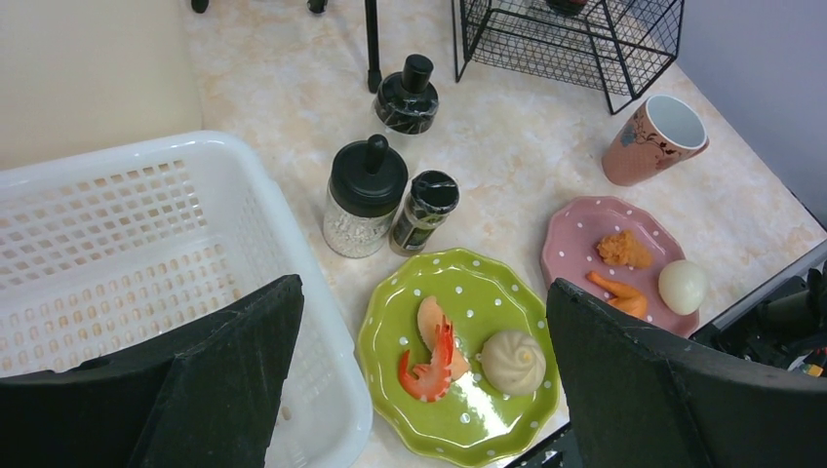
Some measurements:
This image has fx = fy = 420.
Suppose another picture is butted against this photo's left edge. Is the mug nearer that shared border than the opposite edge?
no
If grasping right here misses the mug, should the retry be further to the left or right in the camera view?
right
